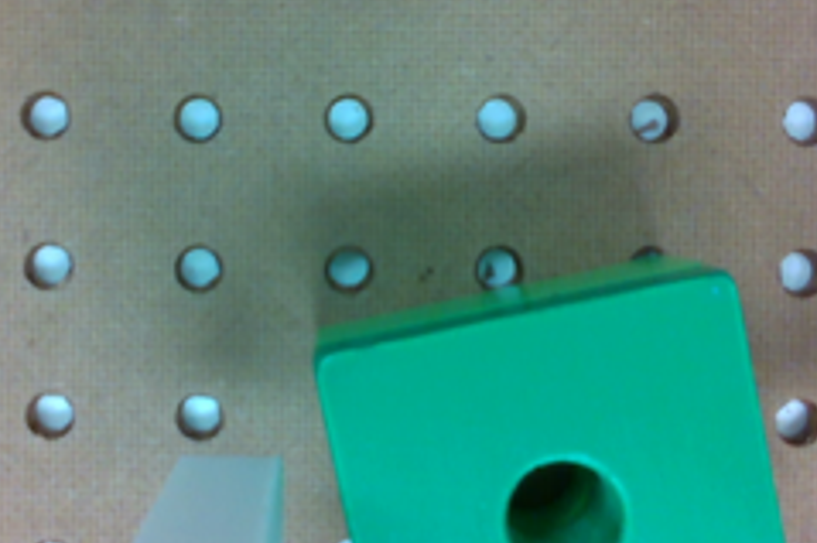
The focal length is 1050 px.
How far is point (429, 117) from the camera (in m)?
0.174
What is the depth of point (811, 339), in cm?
17.7
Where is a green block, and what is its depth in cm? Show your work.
Location: (548, 449)
Edge pixels: (346, 515), (763, 437)
Size in the image = √((763 - 346)² + (515 - 437)²) = 424 px
Physical size ≈ 5.9 cm
Depth = focal length × physical size / size in the image = 1050 × 5.9 / 424 = 14.6 cm
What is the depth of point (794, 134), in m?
0.176
